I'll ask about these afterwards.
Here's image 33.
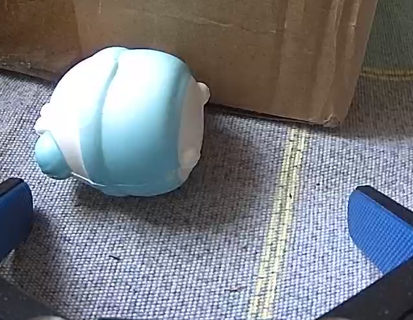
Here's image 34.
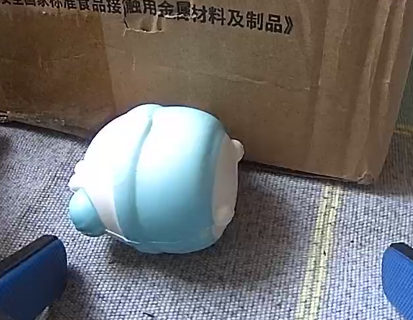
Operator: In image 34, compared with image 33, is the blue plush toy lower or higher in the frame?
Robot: lower
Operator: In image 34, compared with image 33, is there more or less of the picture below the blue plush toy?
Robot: less
